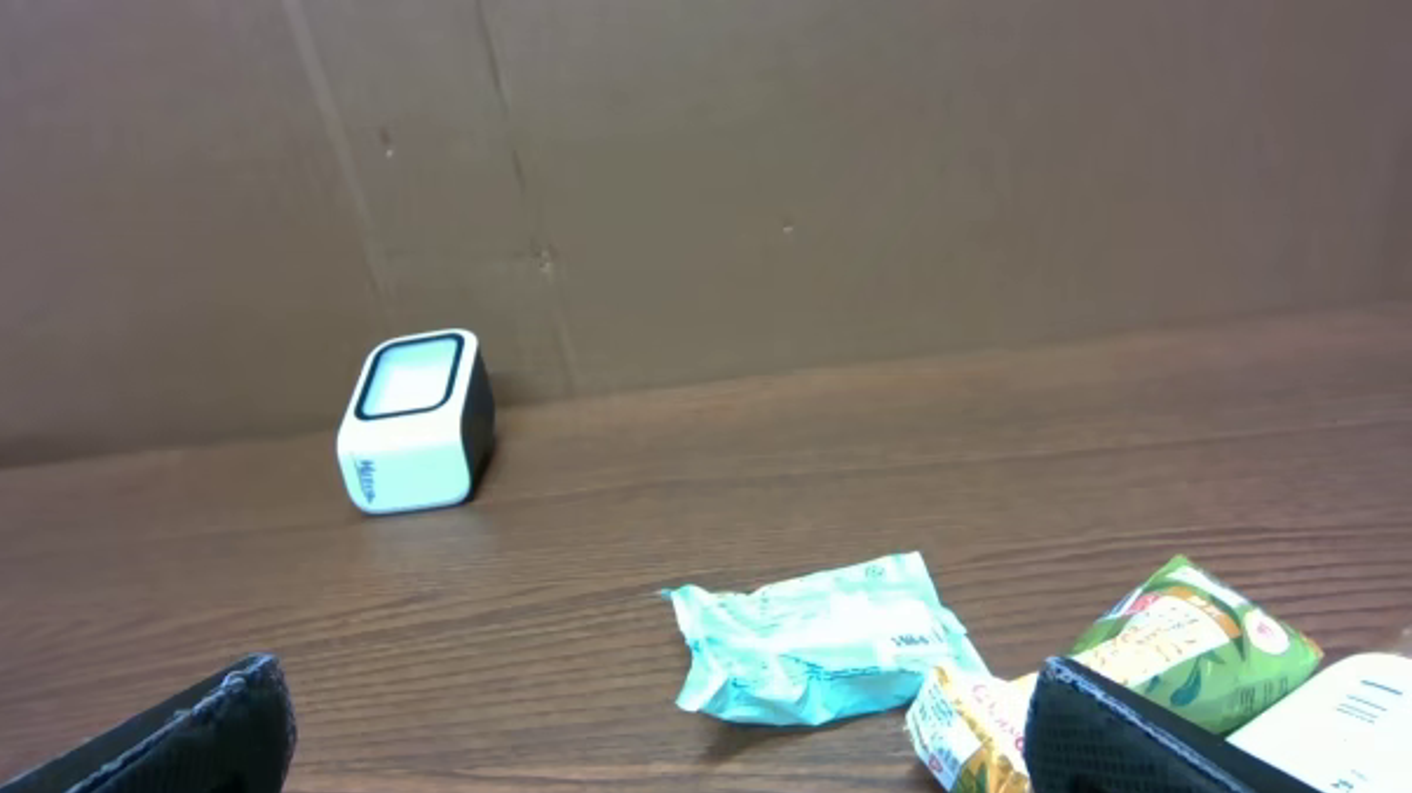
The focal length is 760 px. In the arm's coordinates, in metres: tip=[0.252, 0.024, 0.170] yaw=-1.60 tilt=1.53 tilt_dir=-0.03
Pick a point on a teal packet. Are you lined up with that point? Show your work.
Teal packet: pixel (815, 648)
Where the gripper would land if it went straight down: below the picture
Error right in the picture: about 0.038 m
Error up in the picture: about 0.170 m
Picture right, in the arm's axes = (cos(yaw), sin(yaw)) = (cos(-1.60), sin(-1.60)) = (-0.029, -1.000)
Picture up, in the arm's axes = (-sin(yaw), cos(yaw)) = (1.000, -0.029)
Move = error right * picture right + error up * picture up = 0.038 * (-0.029, -1.000) + 0.170 * (1.000, -0.029) = (0.169, -0.043) m
New position = tip + move = (0.252, 0.024) + (0.169, -0.043) = (0.421, -0.019) m
Distance to move = sqrt(0.169^2 + (-0.043)^2) = 0.174 m
Lined up (within 0.02 m)? 0.174 >= 0.02, so no
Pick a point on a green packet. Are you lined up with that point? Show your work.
Green packet: pixel (1185, 644)
Where the gripper would land if it went straight down: below the picture
Error right in the picture: about 0.155 m
Error up in the picture: about 0.123 m
Picture right, in the arm's axes = (cos(yaw), sin(yaw)) = (cos(-1.60), sin(-1.60)) = (-0.029, -1.000)
Picture up, in the arm's axes = (-sin(yaw), cos(yaw)) = (1.000, -0.029)
Move = error right * picture right + error up * picture up = 0.155 * (-0.029, -1.000) + 0.123 * (1.000, -0.029) = (0.119, -0.159) m
New position = tip + move = (0.252, 0.024) + (0.119, -0.159) = (0.371, -0.135) m
Distance to move = sqrt(0.119^2 + (-0.159)^2) = 0.199 m
Lined up (within 0.02 m)? 0.199 >= 0.02, so no
